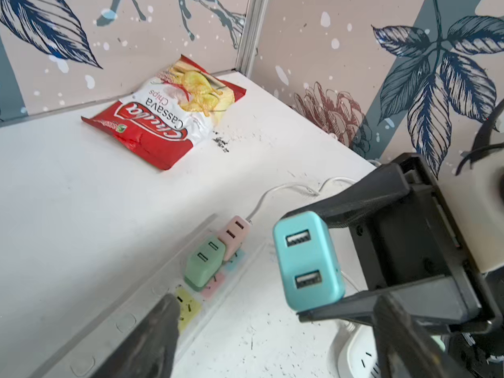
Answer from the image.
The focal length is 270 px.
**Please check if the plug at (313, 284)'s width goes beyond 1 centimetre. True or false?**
true

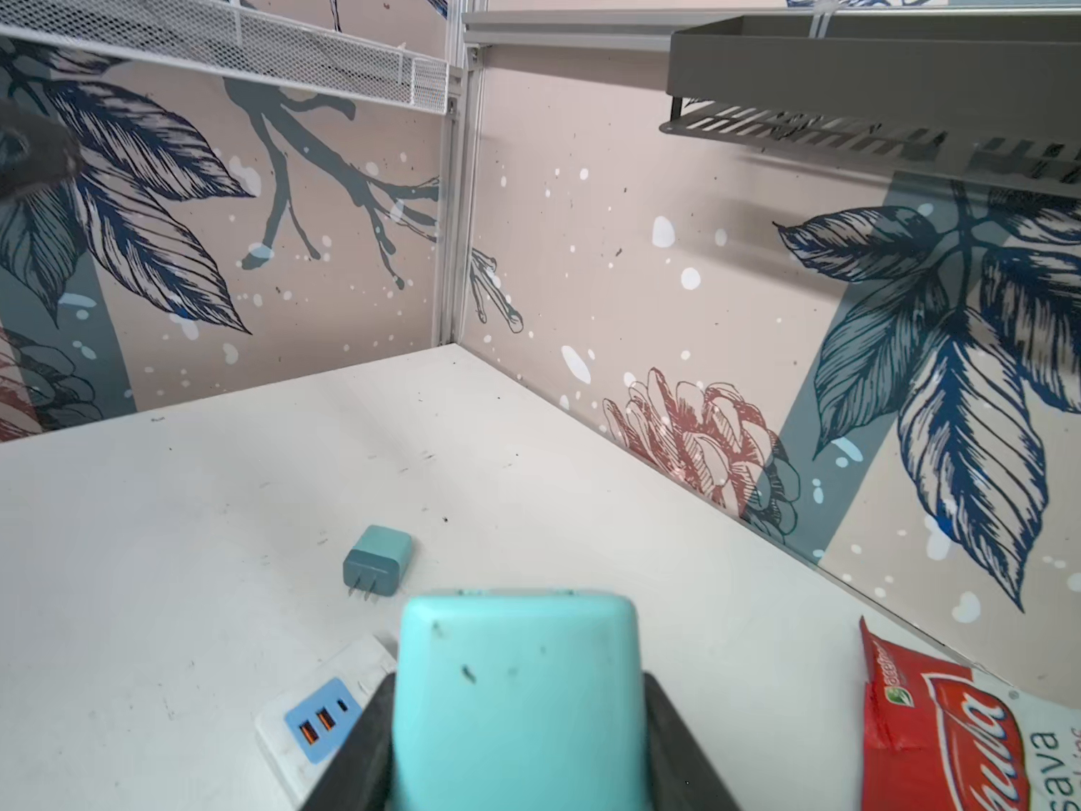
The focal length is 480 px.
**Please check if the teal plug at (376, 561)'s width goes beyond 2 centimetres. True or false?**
true

